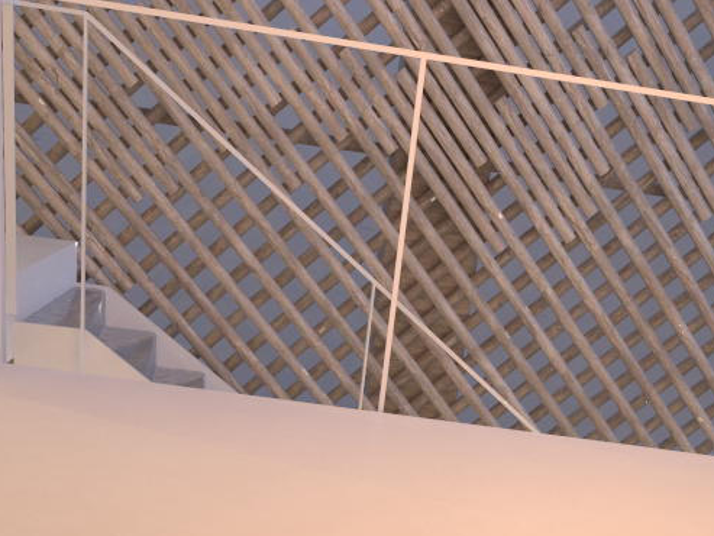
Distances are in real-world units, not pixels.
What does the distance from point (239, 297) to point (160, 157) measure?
366mm

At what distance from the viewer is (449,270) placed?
320cm

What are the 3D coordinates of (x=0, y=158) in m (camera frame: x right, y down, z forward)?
(-0.50, -0.13, 1.85)

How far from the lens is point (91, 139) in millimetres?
3074

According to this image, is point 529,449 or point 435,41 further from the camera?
point 435,41

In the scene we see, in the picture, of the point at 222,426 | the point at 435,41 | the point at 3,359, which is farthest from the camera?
the point at 435,41

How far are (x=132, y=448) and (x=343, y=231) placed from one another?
67.3 inches

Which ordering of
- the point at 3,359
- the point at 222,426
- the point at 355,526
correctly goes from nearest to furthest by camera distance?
the point at 355,526 → the point at 222,426 → the point at 3,359

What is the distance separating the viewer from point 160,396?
69.2 inches

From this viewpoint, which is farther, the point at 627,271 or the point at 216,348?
the point at 216,348

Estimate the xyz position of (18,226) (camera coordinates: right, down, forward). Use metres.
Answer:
(-0.80, -0.08, 3.09)

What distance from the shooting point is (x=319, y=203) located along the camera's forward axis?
320cm

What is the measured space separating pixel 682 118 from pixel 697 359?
604 millimetres

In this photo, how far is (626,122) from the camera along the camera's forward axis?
318 centimetres

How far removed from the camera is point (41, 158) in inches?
121

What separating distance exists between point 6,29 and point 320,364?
46.4 inches

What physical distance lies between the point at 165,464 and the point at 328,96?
178cm

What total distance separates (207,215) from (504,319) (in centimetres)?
189

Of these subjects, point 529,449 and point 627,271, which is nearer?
point 529,449

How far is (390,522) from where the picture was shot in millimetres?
1333

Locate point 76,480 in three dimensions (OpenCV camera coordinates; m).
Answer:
(-0.31, 0.23, 1.35)

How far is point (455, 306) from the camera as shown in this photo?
3.30 metres

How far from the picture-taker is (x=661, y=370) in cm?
476
